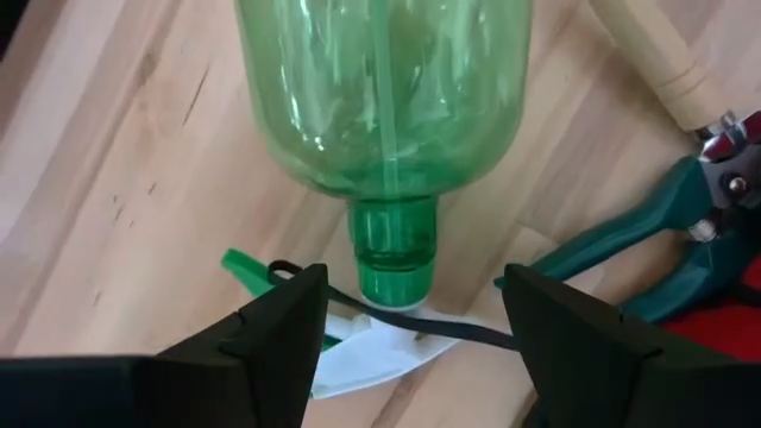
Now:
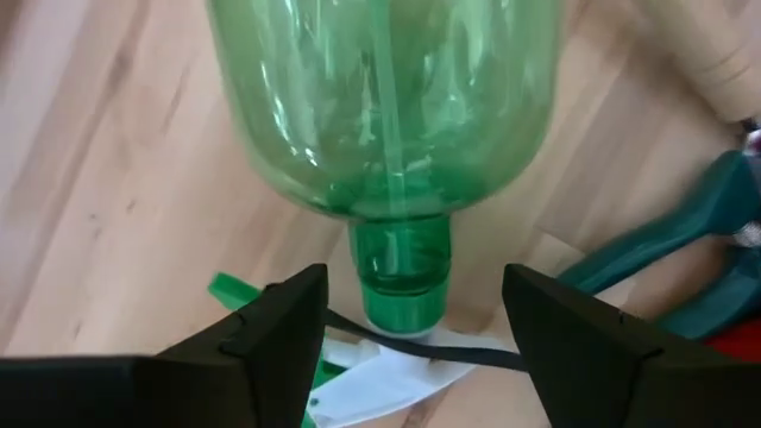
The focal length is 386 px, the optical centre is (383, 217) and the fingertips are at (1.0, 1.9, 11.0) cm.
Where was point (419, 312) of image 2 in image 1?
[407, 287]
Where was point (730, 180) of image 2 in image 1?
[685, 182]
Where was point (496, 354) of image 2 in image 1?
[478, 330]
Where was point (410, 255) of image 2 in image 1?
[401, 234]
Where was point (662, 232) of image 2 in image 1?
[626, 226]
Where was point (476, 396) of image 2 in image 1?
[460, 369]
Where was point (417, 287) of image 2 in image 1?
[407, 263]
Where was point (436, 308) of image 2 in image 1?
[424, 284]
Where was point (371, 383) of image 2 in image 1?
[363, 354]
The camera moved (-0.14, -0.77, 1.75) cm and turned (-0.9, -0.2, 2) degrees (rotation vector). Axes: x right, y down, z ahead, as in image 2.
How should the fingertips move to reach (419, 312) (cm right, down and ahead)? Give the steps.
In image 1: (407, 287)
Lens distortion: small
Without the rotation = (407, 287) rotated by (0.9, 0.2, -2) degrees = (411, 280)
Disparity in y = 280 - 312 = -32 px
Pixels from centre = 280 - 217 = 63 px
Depth = (focal length · move down - pixels from centre · move ahead) / disparity = (386 · (-0.77) - 63 · 1.75) / (-32) = (-297.22 - 110.25) / (-32) = -407.47 / (-32) = 12.7 cm
Right of the camera = (x - centre x) · depth / focal length = (419 - 383) · 12.7 / 386 = 1.2 cm
Down from the camera = (y - centre y) · depth / focal length = (312 - 217) · 12.7 / 386 = 3.1 cm
Offset = (right, down, depth) - fingertips = (1.2, 3.1, 12.7) - (1.0, 1.9, 11.0) = (0.2, 1.2, 1.7) cm
If I closed now, would that point be between the fingertips? maybe
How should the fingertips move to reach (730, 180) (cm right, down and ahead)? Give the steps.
In image 1: (685, 182)
Lens distortion: small
Without the rotation = (685, 182) rotated by (0.9, 0.2, -2) degrees = (686, 165)
Disparity in x = 686 - 730 = -44 px
Pixels from centre = 686 - 383 = 303 px
Depth = (focal length · move right - pixels from centre · move ahead) / disparity = (386 · (-0.14) - 303 · 1.75) / (-44) = (-54.04 - 530.25) / (-44) = -584.29 / (-44) = 13.3 cm
Right of the camera = (x - centre x) · depth / focal length = (730 - 383) · 13.3 / 386 = 12.0 cm
Down from the camera = (y - centre y) · depth / focal length = (180 - 217) · 13.3 / 386 = -1.3 cm
Offset = (right, down, depth) - fingertips = (12.0, -1.3, 13.3) - (1.0, 1.9, 11.0) = (11.0, -3.2, 2.3) cm
If I closed now, would that point be between the fingertips? no
